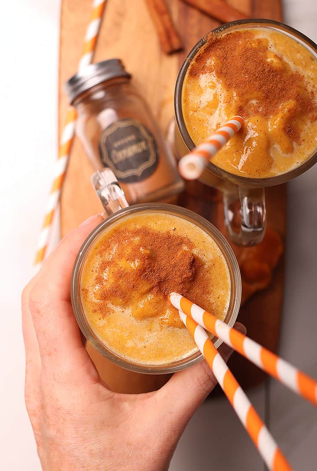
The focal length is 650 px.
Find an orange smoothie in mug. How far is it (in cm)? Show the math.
Pixel: (149, 283)
Edges: (108, 348), (194, 225)
Apparent size = √((194 - 108)² + (348 - 225)²) = 150 px
Actual size ≈ 7.5 cm
Distance = focal length × actual size / apparent size = 650 × 7.5 / 150 = 32.5 cm
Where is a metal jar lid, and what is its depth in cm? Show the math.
Pixel: (94, 76)
Edges: (65, 90), (123, 64)
Apparent size = √((123 - 65)² + (90 - 64)²) = 64 px
Actual size ≈ 3.7 cm
Distance = focal length × actual size / apparent size = 650 × 3.7 / 64 = 37.6 cm
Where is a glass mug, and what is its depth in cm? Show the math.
Pixel: (123, 214)
Edges: (107, 168), (180, 369)
Apparent size = √((180 - 107)² + (369 - 168)²) = 214 px
Actual size ≈ 10.8 cm
Distance = focal length × actual size / apparent size = 650 × 10.8 / 214 = 32.8 cm
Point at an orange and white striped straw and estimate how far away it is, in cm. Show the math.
Pixel: (208, 150)
Edges: (181, 175), (241, 117)
Apparent size = √((241 - 181)² + (175 - 117)²) = 83 px
Actual size ≈ 3.3 cm
Distance = focal length × actual size / apparent size = 650 × 3.3 / 83 = 25.8 cm
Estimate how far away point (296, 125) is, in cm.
32.6
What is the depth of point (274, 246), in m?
0.402
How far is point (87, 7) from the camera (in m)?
0.417
